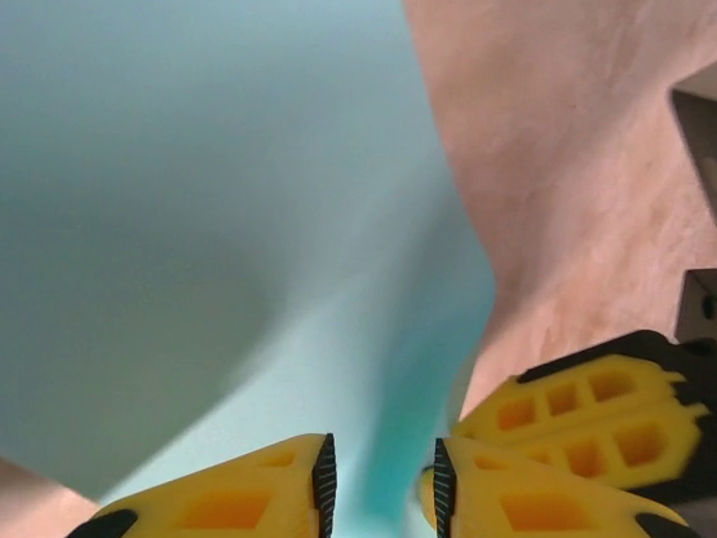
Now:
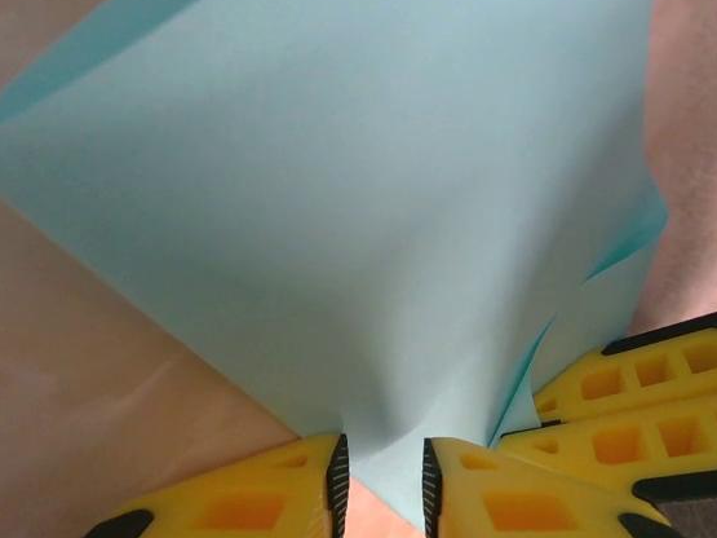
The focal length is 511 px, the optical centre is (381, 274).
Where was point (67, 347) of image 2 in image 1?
out of view
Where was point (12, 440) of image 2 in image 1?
out of view
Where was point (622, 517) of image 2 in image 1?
on the gripper
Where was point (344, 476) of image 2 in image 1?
on the gripper
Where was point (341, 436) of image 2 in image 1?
on the gripper
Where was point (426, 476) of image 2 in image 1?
on the gripper
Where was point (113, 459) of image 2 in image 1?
out of view
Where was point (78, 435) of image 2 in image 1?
out of view
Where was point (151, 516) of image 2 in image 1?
on the gripper
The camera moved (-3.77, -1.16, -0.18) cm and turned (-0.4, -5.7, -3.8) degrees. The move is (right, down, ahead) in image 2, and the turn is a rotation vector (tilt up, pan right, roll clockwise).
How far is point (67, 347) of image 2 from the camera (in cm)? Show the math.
Same point in image 1: out of view, so can't triangulate
Estimated depth ≈ 6.0 cm
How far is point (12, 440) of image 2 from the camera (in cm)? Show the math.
Same point in image 1: out of view, so can't triangulate
Estimated depth ≈ 6.0 cm
